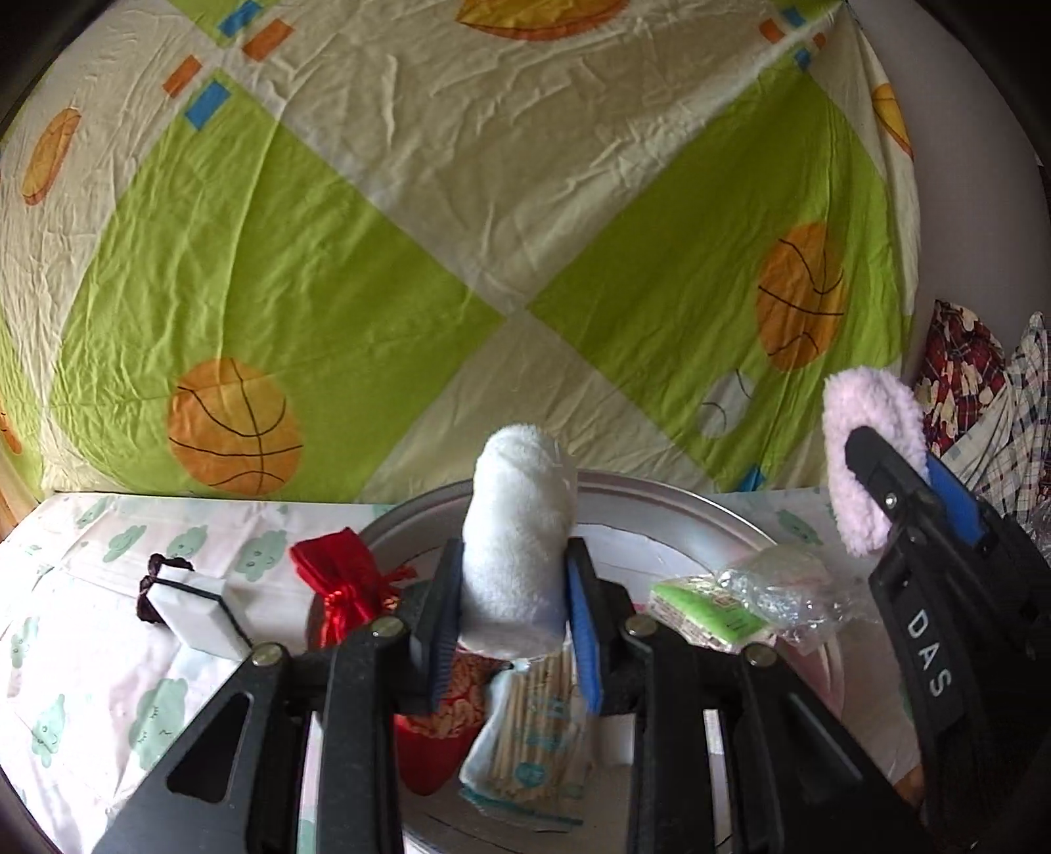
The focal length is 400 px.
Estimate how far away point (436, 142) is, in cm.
21.5
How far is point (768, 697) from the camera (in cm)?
5.2
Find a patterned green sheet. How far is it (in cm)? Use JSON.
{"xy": [304, 247], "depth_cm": 23.2}
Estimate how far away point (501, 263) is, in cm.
26.7
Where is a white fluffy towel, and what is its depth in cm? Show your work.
Location: (519, 520)
Opposite edges: (463, 537), (565, 546)
Size in the image = √((565 − 463)² + (546 − 537)²) = 102 px
True size ≈ 3.0 cm
Depth = focal length × true size / size in the image = 400 × 3.0 / 102 = 11.8 cm
